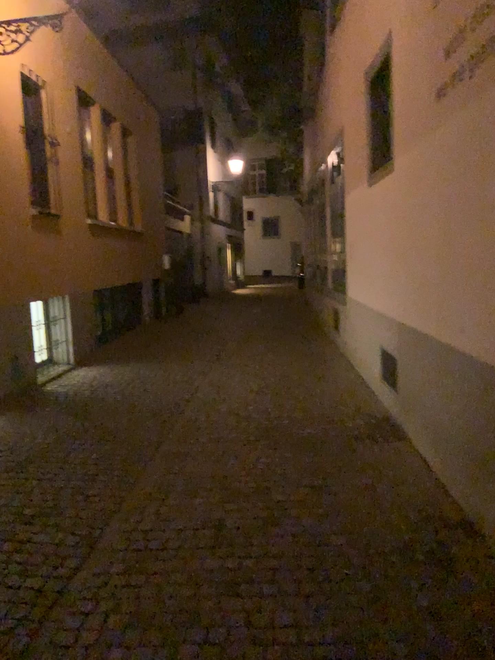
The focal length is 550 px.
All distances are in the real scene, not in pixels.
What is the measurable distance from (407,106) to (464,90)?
1161 mm

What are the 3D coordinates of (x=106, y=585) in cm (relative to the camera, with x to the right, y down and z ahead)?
(-67, 126, 262)

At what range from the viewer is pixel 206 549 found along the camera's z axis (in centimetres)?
288

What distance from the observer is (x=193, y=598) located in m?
2.48

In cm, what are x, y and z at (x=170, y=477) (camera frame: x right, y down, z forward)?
(-54, 109, 388)

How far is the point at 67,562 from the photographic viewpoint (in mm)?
2836

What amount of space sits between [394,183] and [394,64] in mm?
921

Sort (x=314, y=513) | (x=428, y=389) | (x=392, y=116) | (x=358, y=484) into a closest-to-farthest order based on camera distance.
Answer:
(x=314, y=513) → (x=358, y=484) → (x=428, y=389) → (x=392, y=116)

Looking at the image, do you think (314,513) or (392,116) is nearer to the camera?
(314,513)

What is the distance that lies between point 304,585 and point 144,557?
87 centimetres

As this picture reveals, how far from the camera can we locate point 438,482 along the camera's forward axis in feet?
11.5

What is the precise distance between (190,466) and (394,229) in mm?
2562

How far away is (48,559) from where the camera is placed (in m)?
2.87

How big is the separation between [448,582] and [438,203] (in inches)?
86.1

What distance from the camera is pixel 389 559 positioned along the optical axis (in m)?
2.65

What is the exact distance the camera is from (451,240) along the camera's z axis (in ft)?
10.5

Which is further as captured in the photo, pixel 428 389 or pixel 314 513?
pixel 428 389

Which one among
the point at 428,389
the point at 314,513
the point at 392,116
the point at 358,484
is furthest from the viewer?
the point at 392,116

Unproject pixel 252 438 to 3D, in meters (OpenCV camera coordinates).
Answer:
(0.05, 0.97, 4.61)

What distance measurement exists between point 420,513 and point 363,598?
869 mm

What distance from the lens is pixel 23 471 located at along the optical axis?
400 centimetres

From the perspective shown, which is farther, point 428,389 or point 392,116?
point 392,116

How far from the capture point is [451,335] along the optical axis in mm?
3297
